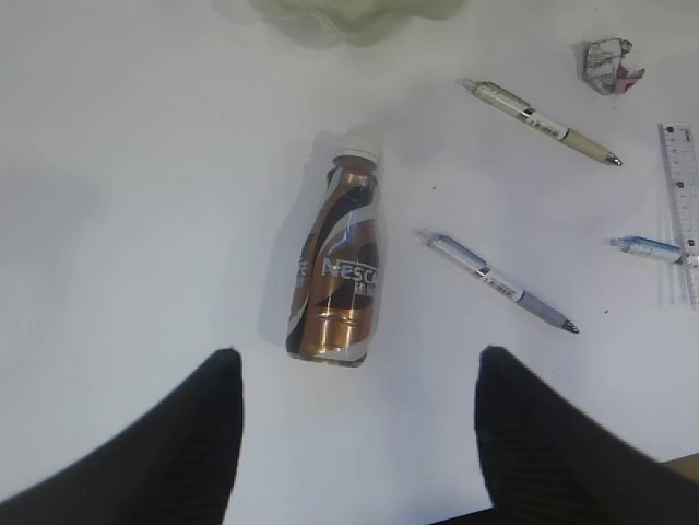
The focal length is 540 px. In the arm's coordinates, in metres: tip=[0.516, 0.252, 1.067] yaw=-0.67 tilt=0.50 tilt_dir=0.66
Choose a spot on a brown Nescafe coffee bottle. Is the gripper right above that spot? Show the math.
Brown Nescafe coffee bottle: pixel (331, 322)
Where the gripper would land: (308, 334)
Offset right in the image: about 0.014 m
Offset up in the image: about 0.008 m
Image right, in the arm's axes = (cos(yaw), sin(yaw)) = (cos(-0.67), sin(-0.67)) = (0.784, -0.621)
Image up, in the arm's axes = (-sin(yaw), cos(yaw)) = (0.621, 0.784)
Move = offset right * image right + offset up * image up = 0.014 * (0.784, -0.621) + 0.008 * (0.621, 0.784) = (0.016, -0.002) m
Goal = tip + move = (0.516, 0.252) + (0.016, -0.002) = (0.532, 0.250) m
Distance to move = sqrt(0.016^2 + (-0.002)^2) = 0.016 m
Lined up (within 0.02 m)? 0.016 < 0.02, so yes
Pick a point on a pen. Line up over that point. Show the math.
Pen: pixel (454, 252)
Where the gripper would land: (308, 334)
Offset right in the image: about 0.115 m
Offset up in the image: about 0.061 m
Image right, in the arm's axes = (cos(yaw), sin(yaw)) = (cos(-0.67), sin(-0.67)) = (0.784, -0.621)
Image up, in the arm's axes = (-sin(yaw), cos(yaw)) = (0.621, 0.784)
Move = offset right * image right + offset up * image up = 0.115 * (0.784, -0.621) + 0.061 * (0.621, 0.784) = (0.128, -0.024) m
Goal = tip + move = (0.516, 0.252) + (0.128, -0.024) = (0.644, 0.228) m
Distance to move = sqrt(0.128^2 + (-0.024)^2) = 0.130 m
Lined up already (within 0.02 m)? 0.130 >= 0.02, so no
